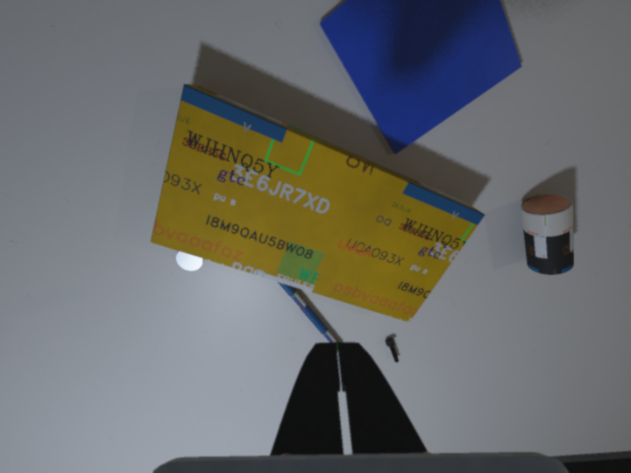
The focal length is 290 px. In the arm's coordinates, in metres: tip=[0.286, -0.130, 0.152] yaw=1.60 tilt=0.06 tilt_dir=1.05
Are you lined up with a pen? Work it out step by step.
Pen: pixel (309, 313)
Going straight down, the gripper lands at: (319, 240)
Error right in the picture ~ -0.008 m
Error up in the picture ~ -0.088 m
Picture right, in the arm's axes = (cos(yaw), sin(yaw)) = (cos(1.60), sin(1.60)) = (-0.029, 1.000)
Picture up, in the arm's axes = (-sin(yaw), cos(yaw)) = (-1.000, -0.029)
Move = error right * picture right + error up * picture up = -0.008 * (-0.029, 1.000) + (-0.088) * (-1.000, -0.029) = (0.088, -0.005) m
Target = tip + move = (0.286, -0.130) + (0.088, -0.005) = (0.374, -0.135) m
Length of the move = sqrt(0.088**2 + (-0.005)**2) = 0.088 m
Lined up (within 0.02 m)? 0.088 >= 0.02, so no
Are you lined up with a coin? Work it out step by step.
Coin: pixel (188, 261)
Going straight down, the gripper lands at: (319, 240)
Error right in the picture ~ -0.113 m
Error up in the picture ~ -0.030 m
Picture right, in the arm's axes = (cos(yaw), sin(yaw)) = (cos(1.60), sin(1.60)) = (-0.029, 1.000)
Picture up, in the arm's axes = (-sin(yaw), cos(yaw)) = (-1.000, -0.029)
Move = error right * picture right + error up * picture up = -0.113 * (-0.029, 1.000) + (-0.030) * (-1.000, -0.029) = (0.033, -0.112) m
Target = tip + move = (0.286, -0.130) + (0.033, -0.112) = (0.319, -0.242) m
Length of the move = sqrt(0.033**2 + (-0.112)**2) = 0.117 m
Lined up (within 0.02 m)? 0.117 >= 0.02, so no
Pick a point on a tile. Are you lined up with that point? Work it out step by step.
Tile: pixel (421, 58)
Going straight down, the gripper lands at: (319, 240)
Error right in the picture ~ 0.071 m
Error up in the picture ~ 0.122 m
Picture right, in the arm's axes = (cos(yaw), sin(yaw)) = (cos(1.60), sin(1.60)) = (-0.029, 1.000)
Picture up, in the arm's axes = (-sin(yaw), cos(yaw)) = (-1.000, -0.029)
Move = error right * picture right + error up * picture up = 0.071 * (-0.029, 1.000) + 0.122 * (-1.000, -0.029) = (-0.124, 0.067) m
Target = tip + move = (0.286, -0.130) + (-0.124, 0.067) = (0.162, -0.063) m
Length of the move = sqrt((-0.124)**2 + 0.067**2) = 0.141 m
Lined up (within 0.02 m)? 0.141 >= 0.02, so no
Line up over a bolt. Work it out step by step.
Bolt: pixel (391, 345)
Going straight down, the gripper lands at: (319, 240)
Error right in the picture ~ 0.076 m
Error up in the picture ~ -0.134 m
Picture right, in the arm's axes = (cos(yaw), sin(yaw)) = (cos(1.60), sin(1.60)) = (-0.029, 1.000)
Picture up, in the arm's axes = (-sin(yaw), cos(yaw)) = (-1.000, -0.029)
Move = error right * picture right + error up * picture up = 0.076 * (-0.029, 1.000) + (-0.134) * (-1.000, -0.029) = (0.132, 0.080) m
Target = tip + move = (0.286, -0.130) + (0.132, 0.080) = (0.418, -0.050) m
Length of the move = sqrt(0.132**2 + 0.080**2) = 0.154 m
Already lined up (within 0.02 m)? 0.154 >= 0.02, so no
